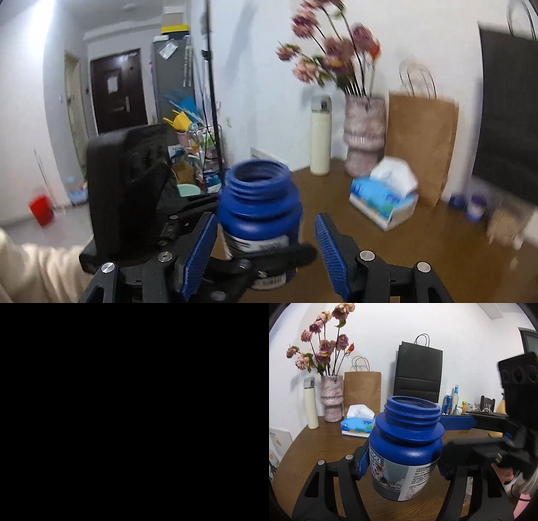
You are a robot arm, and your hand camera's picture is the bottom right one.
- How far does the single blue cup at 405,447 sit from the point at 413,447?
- 6 mm.
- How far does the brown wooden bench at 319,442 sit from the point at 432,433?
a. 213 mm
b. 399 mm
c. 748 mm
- b
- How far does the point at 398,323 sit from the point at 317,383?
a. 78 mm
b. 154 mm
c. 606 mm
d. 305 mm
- c
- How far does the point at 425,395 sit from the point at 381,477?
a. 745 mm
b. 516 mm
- b
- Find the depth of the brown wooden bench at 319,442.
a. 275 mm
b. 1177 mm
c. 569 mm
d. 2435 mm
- a
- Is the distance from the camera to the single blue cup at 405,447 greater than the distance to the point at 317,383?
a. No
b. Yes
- a
